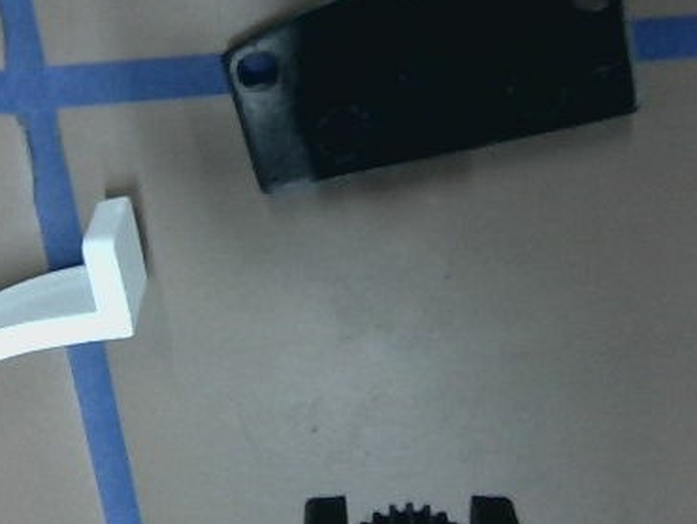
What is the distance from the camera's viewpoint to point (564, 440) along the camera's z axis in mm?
235

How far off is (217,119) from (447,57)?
5.4 cm

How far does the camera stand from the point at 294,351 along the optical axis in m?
0.222

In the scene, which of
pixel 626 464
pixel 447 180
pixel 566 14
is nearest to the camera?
pixel 566 14

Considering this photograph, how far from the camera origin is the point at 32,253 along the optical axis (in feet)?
0.687

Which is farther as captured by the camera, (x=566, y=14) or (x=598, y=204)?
(x=598, y=204)

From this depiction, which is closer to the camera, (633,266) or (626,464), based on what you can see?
(633,266)

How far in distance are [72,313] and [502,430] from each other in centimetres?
11.5

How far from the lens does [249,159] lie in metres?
0.203

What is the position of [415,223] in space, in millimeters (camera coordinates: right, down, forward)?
(16, -9, 210)

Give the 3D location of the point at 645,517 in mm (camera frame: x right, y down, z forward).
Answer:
(82, 71, 246)

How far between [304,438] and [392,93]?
0.317 feet

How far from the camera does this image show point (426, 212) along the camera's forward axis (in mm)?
209

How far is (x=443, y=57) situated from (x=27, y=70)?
92 millimetres

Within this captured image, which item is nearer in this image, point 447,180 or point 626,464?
point 447,180

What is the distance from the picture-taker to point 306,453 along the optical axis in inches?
9.21

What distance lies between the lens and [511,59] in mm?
186

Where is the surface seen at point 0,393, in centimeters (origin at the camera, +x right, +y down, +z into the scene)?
(-8.9, 3.3, 22.4)

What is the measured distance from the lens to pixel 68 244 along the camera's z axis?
0.685 feet

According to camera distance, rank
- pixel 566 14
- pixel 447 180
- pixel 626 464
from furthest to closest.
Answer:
1. pixel 626 464
2. pixel 447 180
3. pixel 566 14

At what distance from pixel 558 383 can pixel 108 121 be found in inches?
5.12

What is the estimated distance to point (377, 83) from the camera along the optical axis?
0.187 meters
